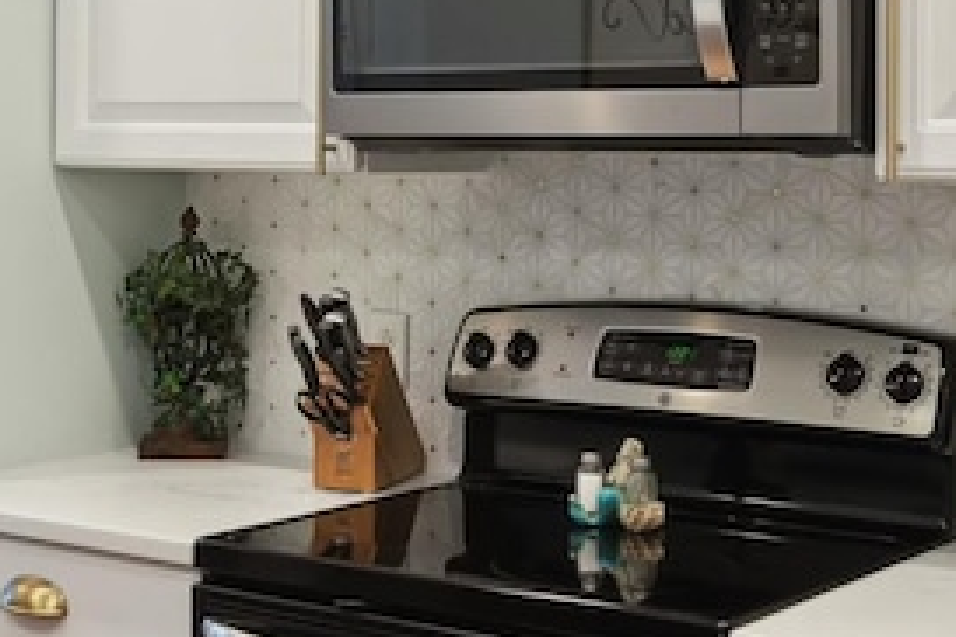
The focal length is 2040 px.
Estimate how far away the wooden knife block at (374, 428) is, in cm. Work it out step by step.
Opposite edges: (369, 344), (369, 494)
True size ≈ 19.9 cm
Size in pixels = 494 − 344 = 150 px
Distance = focal length × true size ÷ size in pixels = 2040 × 19.9 ÷ 150 = 270.6 cm
